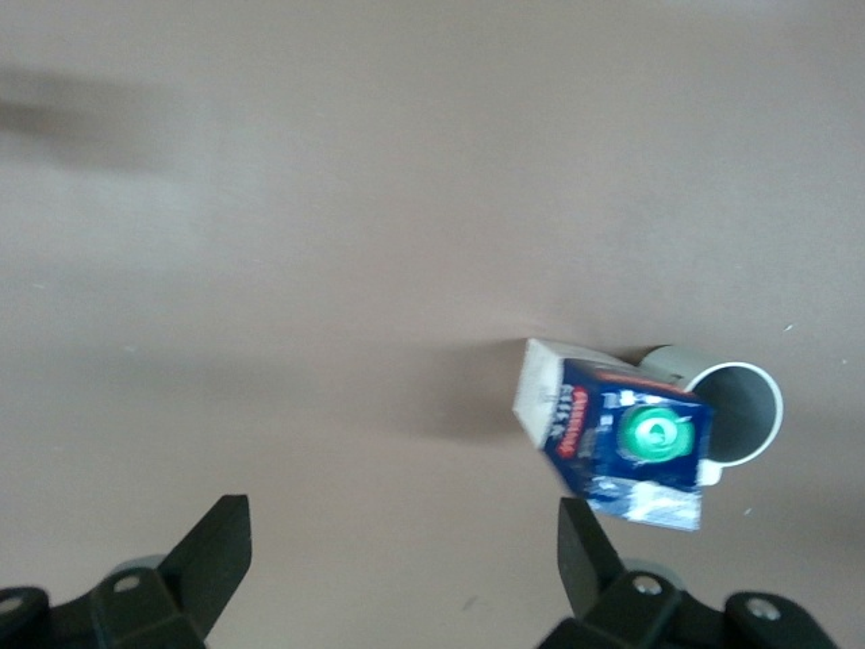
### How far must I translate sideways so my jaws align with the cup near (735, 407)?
266mm right

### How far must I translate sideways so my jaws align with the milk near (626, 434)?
116mm right

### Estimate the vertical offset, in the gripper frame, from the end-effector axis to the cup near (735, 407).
29mm down

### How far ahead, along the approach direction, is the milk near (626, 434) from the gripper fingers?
128mm

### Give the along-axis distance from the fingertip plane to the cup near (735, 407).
280mm

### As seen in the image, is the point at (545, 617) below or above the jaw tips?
below

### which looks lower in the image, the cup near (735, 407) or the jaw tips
the jaw tips

